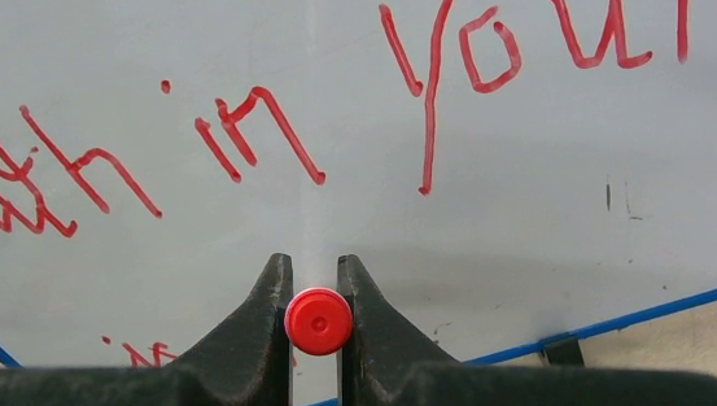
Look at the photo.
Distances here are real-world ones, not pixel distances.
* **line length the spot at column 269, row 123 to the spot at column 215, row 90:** 1.9 cm.
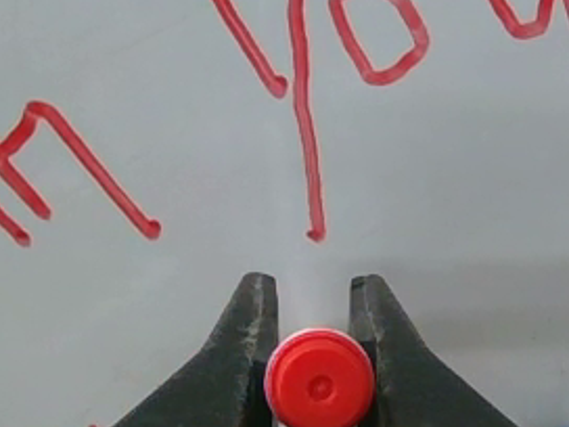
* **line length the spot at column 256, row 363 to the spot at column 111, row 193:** 9.4 cm.
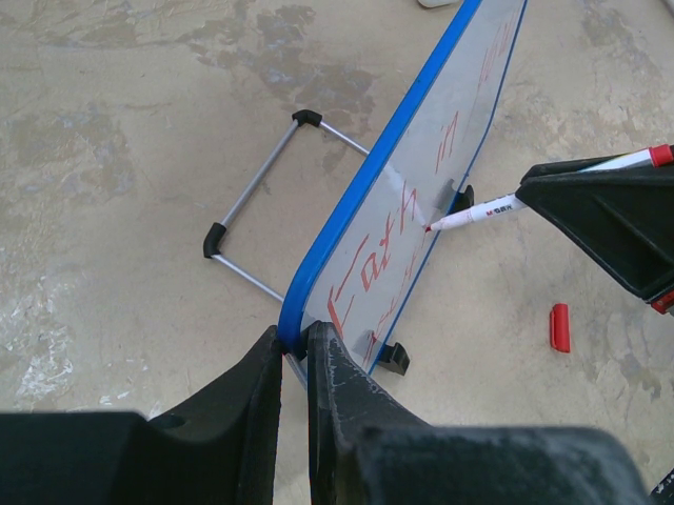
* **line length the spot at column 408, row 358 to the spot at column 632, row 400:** 22.4 cm.
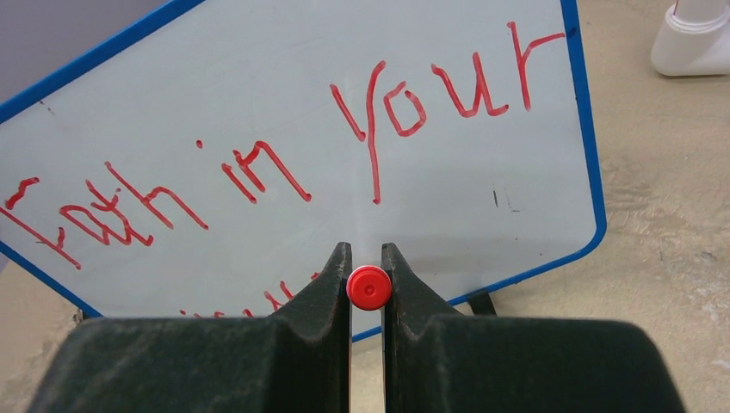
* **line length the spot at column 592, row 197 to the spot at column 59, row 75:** 25.6 cm.
